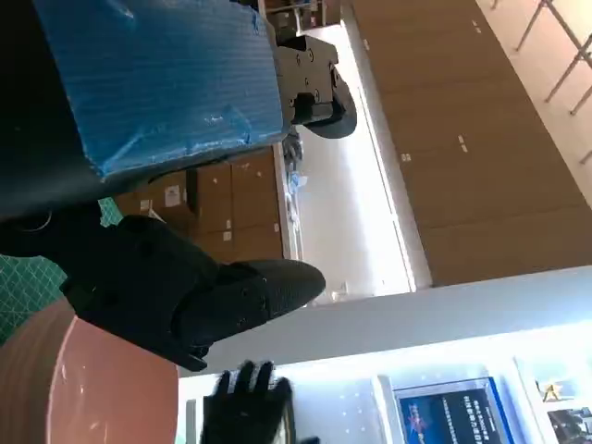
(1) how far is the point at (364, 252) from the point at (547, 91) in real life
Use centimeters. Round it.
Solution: Best guess: 181 cm.
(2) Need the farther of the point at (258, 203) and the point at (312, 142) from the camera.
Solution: I'd go with the point at (312, 142).
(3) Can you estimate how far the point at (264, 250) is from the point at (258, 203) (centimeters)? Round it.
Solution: Roughly 28 cm in a straight line.
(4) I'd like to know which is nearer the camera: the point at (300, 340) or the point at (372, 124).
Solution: Looks like the point at (300, 340).
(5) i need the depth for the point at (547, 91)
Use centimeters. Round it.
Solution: Estimated at 256 cm.
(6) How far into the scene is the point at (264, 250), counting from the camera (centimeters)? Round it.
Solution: Depth: 184 cm.
